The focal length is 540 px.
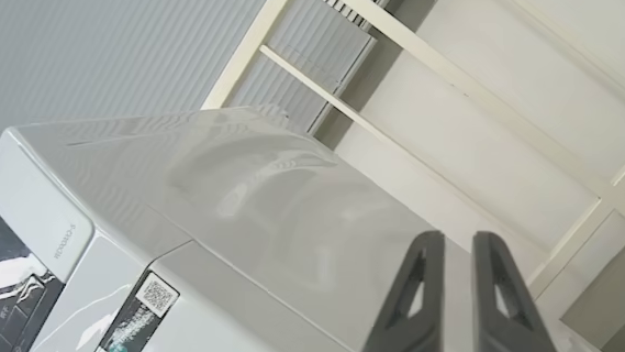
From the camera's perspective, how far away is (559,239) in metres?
1.103

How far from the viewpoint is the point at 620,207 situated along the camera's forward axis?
3.335 ft

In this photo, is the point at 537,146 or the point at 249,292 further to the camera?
the point at 537,146

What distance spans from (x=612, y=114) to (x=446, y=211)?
0.407 metres

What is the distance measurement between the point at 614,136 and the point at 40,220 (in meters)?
1.032

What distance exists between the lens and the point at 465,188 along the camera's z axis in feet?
3.786

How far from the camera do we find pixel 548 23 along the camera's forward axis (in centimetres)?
104.1

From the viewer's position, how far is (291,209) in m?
0.545

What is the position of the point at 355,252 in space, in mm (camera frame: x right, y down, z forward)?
(41, 70, 527)

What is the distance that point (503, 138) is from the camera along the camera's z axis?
43.49 inches

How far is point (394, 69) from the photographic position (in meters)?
1.153

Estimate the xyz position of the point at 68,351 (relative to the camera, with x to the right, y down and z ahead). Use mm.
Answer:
(-147, 107, 385)

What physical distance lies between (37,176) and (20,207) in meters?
0.023

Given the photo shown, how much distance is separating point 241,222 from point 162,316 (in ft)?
0.407

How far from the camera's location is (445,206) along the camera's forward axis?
117.8 cm

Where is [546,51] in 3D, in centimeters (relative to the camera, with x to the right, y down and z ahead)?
(47.7, -26.0, 106.3)

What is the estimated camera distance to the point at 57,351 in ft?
1.275

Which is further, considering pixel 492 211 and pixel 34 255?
pixel 492 211

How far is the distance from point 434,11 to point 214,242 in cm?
85.1

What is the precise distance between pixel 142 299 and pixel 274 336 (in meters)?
0.081
